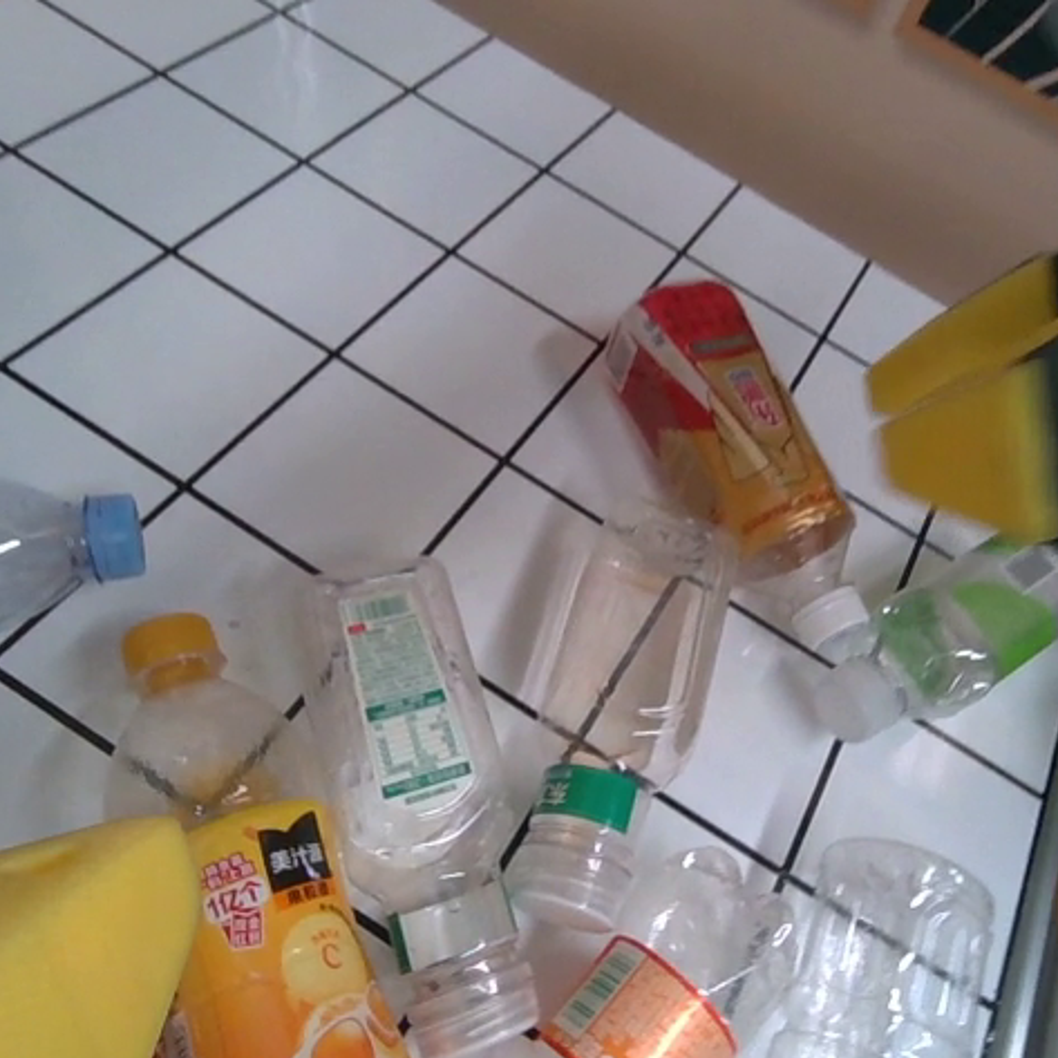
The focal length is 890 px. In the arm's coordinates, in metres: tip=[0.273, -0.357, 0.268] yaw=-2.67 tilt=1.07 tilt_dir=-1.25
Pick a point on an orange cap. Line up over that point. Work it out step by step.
Orange cap: at (166, 638)
Spot straight below the gripper: (435, 1033)
Error right in the picture ≈ -0.105 m
Error up in the picture ≈ 0.114 m
Picture right, in the arm's axes = (cos(yaw), sin(yaw)) = (cos(-2.67), sin(-2.67)) = (-0.891, -0.454)
Picture up, in the arm's axes = (-sin(yaw), cos(yaw)) = (0.454, -0.891)
Move = error right × picture right + error up × picture up = -0.105 × (-0.891, -0.454) + 0.114 × (0.454, -0.891) = (0.145, -0.054) m
New position = tip + move = (0.273, -0.357) + (0.145, -0.054) = (0.418, -0.411) m
Length of the move = √(0.145² + (-0.054)²) = 0.155 m
Lined up before the move (within 0.02 m)? 0.155 ≥ 0.02, so no
